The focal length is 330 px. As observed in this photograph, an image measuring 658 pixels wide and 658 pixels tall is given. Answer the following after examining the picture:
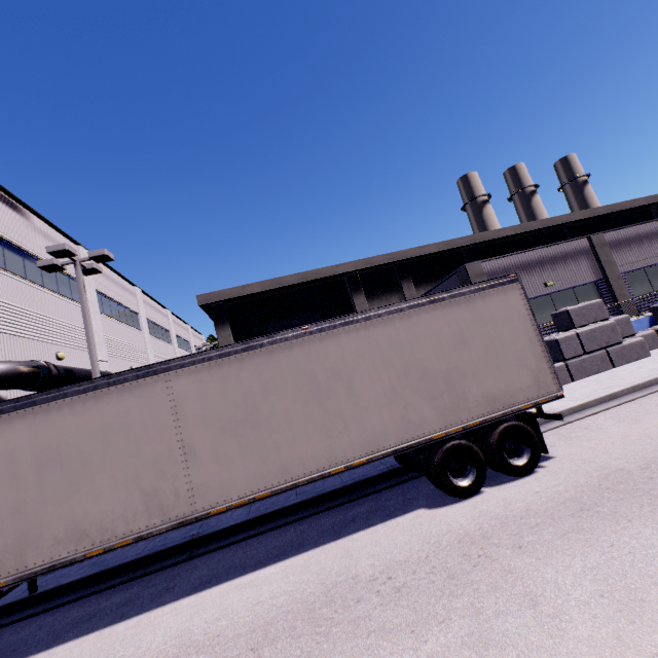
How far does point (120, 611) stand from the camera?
5855 millimetres

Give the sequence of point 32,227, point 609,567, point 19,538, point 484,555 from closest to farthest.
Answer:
point 609,567 < point 484,555 < point 19,538 < point 32,227

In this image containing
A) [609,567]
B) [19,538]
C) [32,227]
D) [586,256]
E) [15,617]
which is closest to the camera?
[609,567]

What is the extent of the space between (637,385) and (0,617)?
17.0 meters

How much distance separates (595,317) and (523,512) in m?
13.3

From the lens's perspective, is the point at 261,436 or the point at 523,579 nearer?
the point at 523,579

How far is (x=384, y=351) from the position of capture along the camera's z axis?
664 cm

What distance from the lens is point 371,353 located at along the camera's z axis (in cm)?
659

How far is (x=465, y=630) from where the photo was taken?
11.3ft

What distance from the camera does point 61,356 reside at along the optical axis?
52.4 feet

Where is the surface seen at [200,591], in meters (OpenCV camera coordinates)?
(-2.23, 4.58, 5.74)

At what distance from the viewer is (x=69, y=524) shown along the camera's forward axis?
5.36 meters

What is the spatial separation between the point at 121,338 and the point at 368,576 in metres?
24.3

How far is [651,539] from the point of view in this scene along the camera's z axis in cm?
399

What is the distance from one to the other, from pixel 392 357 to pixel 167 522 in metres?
4.95

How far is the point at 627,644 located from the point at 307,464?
14.3 feet

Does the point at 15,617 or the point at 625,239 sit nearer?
the point at 15,617

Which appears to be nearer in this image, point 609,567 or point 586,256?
point 609,567

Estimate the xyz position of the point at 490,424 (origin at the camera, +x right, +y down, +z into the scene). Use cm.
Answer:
(345, 203, 701)

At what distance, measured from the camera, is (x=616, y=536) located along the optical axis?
421 cm

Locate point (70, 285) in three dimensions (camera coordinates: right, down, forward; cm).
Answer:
(-1482, -250, 1886)

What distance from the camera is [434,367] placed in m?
6.71

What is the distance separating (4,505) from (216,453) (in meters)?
3.32
